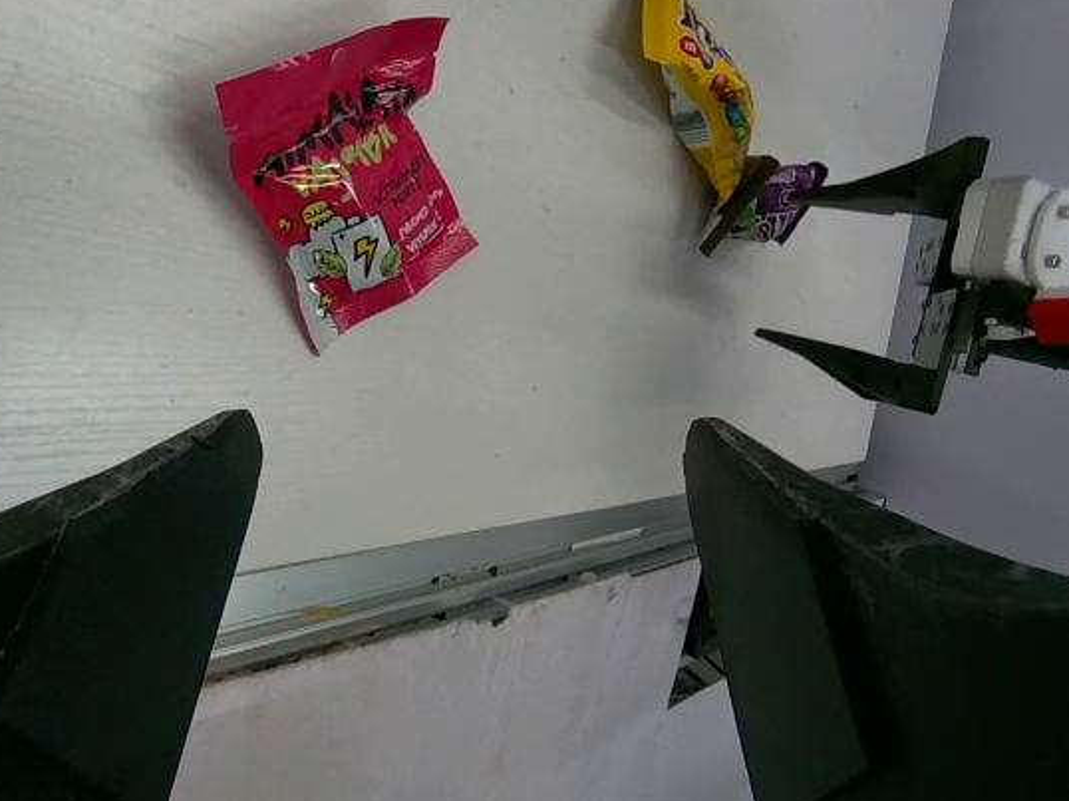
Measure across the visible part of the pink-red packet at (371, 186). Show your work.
Physical span ≈ 9.6 cm
Edges: (322, 48), (412, 297)
Apparent span = sqrt((412 - 322)^2 + (297 - 48)^2) = 265 px
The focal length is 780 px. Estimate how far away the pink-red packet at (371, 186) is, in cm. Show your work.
Distance from the camera = focal length * physical span / apparent span = 780 * 9.6 / 265 = 28.3 cm
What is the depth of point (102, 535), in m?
0.094
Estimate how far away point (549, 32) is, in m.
0.346
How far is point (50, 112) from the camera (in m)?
0.212
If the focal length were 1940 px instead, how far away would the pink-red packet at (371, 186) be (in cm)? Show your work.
Distance from the camera = focal length * physical span / apparent span = 1940 * 9.6 / 265 = 70.3 cm
